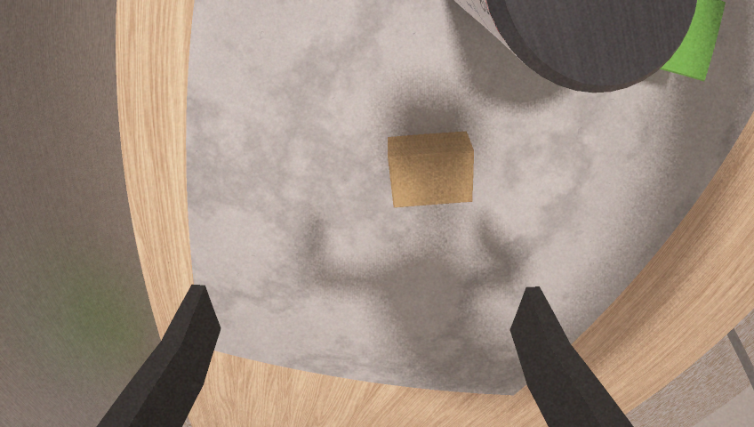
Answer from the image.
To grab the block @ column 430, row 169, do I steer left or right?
right

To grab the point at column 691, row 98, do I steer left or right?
right

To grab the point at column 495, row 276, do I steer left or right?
right

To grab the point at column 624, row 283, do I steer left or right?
right

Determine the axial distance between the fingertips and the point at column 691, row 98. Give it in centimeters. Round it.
13 cm

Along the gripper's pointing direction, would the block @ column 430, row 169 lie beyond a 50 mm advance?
yes

